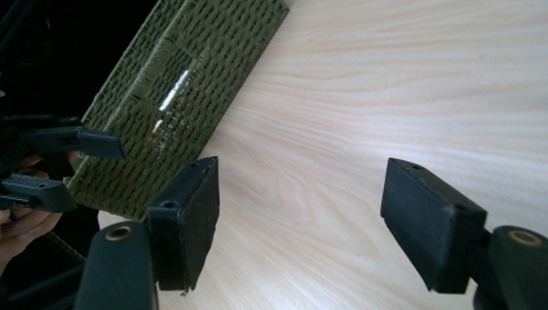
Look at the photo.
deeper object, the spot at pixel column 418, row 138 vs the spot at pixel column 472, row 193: The spot at pixel column 418, row 138
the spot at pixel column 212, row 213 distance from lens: 0.09 m
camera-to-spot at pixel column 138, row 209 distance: 0.38 m
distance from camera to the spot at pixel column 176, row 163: 0.39 m
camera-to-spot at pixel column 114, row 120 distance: 0.34 m
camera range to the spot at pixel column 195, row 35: 0.36 m
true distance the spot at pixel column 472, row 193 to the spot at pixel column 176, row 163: 0.34 m
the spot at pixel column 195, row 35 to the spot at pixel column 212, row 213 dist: 0.33 m
